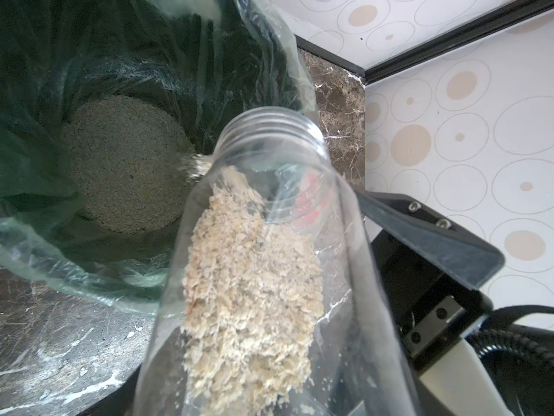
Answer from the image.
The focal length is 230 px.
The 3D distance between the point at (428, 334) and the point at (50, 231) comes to 21 cm.
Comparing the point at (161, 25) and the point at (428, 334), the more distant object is the point at (161, 25).
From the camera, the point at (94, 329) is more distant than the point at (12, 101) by 17 cm.
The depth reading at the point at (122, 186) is 30 cm.
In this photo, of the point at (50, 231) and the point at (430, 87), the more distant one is the point at (430, 87).
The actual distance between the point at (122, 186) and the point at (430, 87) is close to 72 cm.
